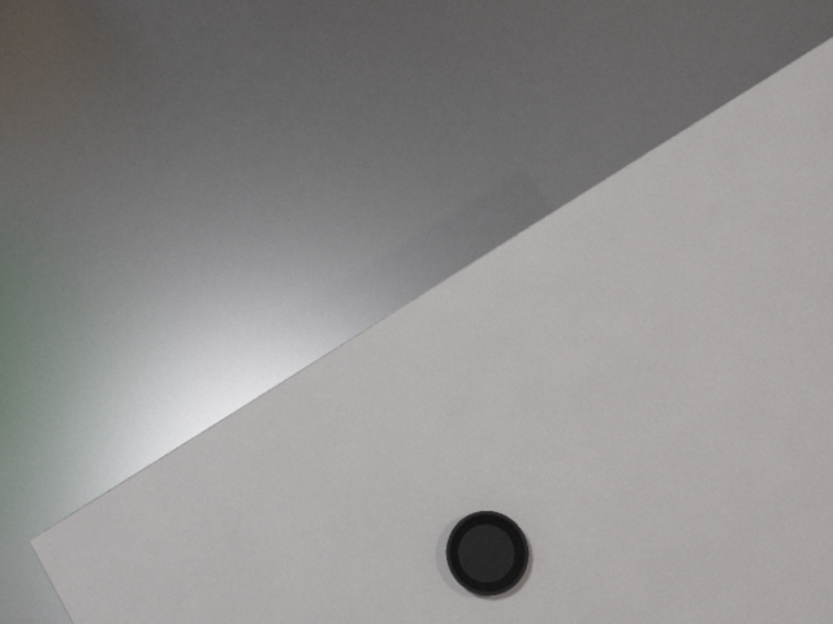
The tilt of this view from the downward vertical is 17°.
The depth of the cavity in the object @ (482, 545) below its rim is 11 millimetres.
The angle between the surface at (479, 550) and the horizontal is 0°.
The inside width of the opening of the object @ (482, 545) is 65 millimetres.
